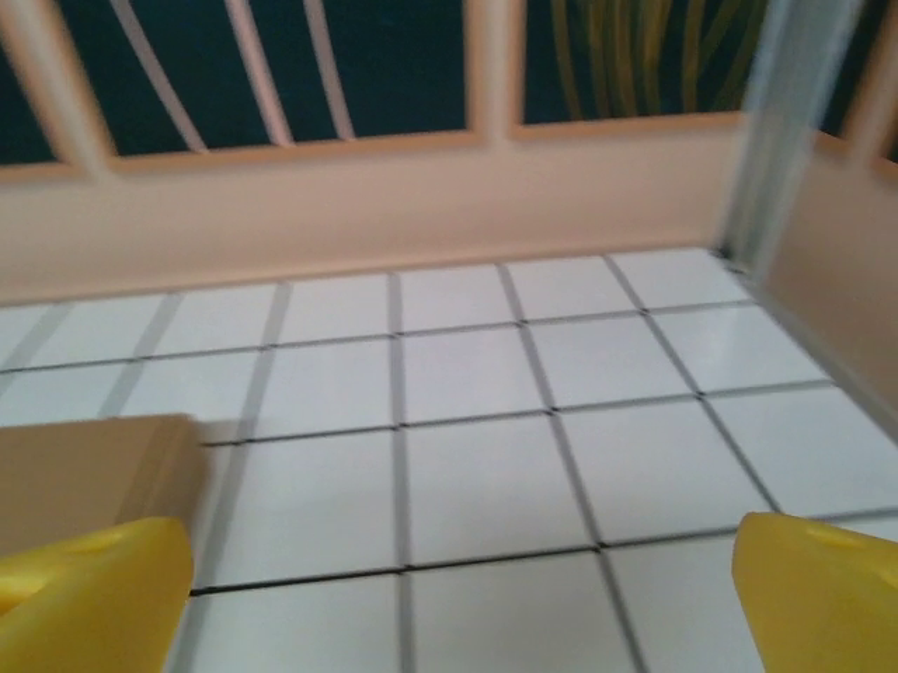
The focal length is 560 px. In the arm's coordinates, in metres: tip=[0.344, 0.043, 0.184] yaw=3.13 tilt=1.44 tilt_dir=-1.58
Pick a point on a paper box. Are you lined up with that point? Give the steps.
Paper box: at (91, 478)
Spot straight below the gripper: below the image
Error right in the image ≈ -0.184 m
Error up in the image ≈ 0.127 m
Image right, in the arm's axes = (cos(yaw), sin(yaw)) = (cos(3.13), sin(3.13)) = (-1.000, 0.012)
Image up, in the arm's axes = (-sin(yaw), cos(yaw)) = (-0.012, -1.000)
Move = error right × image right + error up × image up = -0.184 × (-1.000, 0.012) + 0.127 × (-0.012, -1.000) = (0.182, -0.129) m
Goal = tip + move = (0.344, 0.043) + (0.182, -0.129) = (0.526, -0.086) m
Distance to move = √(0.182² + (-0.129)²) = 0.223 m
Lined up (within 0.02 m)? 0.223 ≥ 0.02, so no
